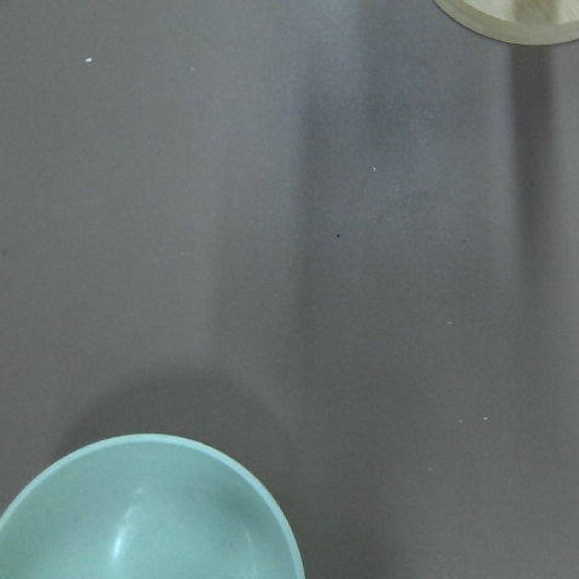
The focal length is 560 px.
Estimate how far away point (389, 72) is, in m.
0.329
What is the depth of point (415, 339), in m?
0.300
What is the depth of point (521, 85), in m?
0.328
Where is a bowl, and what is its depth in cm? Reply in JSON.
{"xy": [139, 506], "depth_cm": 27.7}
